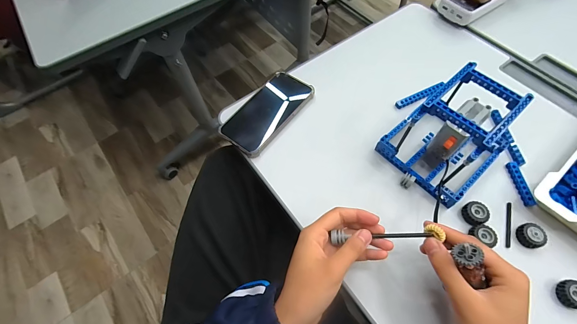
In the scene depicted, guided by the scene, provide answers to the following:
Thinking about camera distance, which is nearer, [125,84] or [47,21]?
[47,21]

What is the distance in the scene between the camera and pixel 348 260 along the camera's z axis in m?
0.274

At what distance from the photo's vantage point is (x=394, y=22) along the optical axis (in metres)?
0.546

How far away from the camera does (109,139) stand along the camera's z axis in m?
1.229

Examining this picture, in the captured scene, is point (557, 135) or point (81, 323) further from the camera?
point (81, 323)

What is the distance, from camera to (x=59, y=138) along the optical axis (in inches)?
47.15

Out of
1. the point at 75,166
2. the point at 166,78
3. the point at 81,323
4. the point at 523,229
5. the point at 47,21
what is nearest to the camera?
the point at 523,229

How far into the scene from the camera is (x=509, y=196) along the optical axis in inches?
14.61

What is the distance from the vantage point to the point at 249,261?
1.398ft

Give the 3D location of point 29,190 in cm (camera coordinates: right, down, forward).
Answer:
(-105.6, 11.7, 111.5)

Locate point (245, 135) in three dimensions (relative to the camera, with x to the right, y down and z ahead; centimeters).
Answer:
(-6.8, -4.3, 43.8)

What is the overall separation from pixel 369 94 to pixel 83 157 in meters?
1.196

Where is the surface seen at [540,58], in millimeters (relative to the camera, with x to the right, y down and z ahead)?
(444, -183, 484)

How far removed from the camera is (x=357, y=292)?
334 millimetres

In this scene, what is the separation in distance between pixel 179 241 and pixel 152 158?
88.5 cm

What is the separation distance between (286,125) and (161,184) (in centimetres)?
89.6

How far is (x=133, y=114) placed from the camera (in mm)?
1307

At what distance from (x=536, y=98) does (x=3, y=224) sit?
1663 mm

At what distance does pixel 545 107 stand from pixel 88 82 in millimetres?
1725

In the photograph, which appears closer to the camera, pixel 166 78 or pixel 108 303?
pixel 108 303

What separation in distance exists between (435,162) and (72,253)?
3.964 ft

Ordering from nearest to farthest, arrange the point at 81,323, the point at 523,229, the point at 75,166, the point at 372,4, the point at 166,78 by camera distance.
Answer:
1. the point at 523,229
2. the point at 81,323
3. the point at 75,166
4. the point at 166,78
5. the point at 372,4

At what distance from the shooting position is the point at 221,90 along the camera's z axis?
1313 mm
